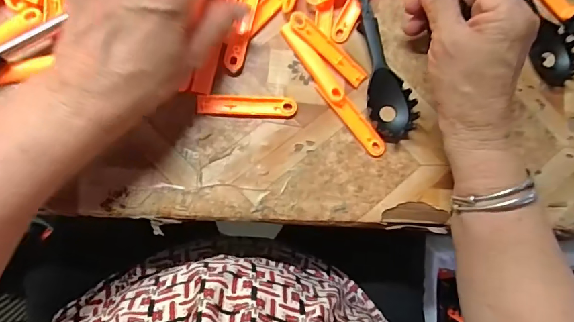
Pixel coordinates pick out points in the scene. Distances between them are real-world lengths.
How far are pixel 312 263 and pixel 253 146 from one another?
0.541ft

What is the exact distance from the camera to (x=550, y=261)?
0.930 ft

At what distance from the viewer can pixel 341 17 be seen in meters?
0.35

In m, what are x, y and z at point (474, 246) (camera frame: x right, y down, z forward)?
(0.136, 0.062, 0.303)

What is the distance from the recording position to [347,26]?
0.35 metres

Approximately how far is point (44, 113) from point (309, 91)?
186mm

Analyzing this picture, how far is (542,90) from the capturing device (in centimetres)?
36.6

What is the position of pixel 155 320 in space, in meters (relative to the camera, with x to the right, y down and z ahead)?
(-0.089, 0.109, 0.290)

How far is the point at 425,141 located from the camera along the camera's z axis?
35.0 cm

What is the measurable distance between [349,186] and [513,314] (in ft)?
0.49

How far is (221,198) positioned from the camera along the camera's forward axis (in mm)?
326

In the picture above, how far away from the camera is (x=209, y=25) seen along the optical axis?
0.948 ft

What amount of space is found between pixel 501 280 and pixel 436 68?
0.16 metres

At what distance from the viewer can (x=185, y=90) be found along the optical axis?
330 mm

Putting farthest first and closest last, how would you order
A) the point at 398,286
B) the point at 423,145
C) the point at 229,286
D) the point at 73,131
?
the point at 398,286
the point at 423,145
the point at 229,286
the point at 73,131

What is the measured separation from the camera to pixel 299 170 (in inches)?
13.21

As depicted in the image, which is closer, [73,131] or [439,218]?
[73,131]

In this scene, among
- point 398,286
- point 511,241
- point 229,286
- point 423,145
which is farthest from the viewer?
point 398,286

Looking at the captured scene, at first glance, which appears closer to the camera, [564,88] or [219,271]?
[219,271]

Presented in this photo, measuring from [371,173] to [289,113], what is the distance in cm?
8.2

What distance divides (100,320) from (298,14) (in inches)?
10.77

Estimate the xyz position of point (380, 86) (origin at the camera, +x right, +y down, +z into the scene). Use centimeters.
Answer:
(7.6, -6.0, 34.5)

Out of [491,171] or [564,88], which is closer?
[491,171]
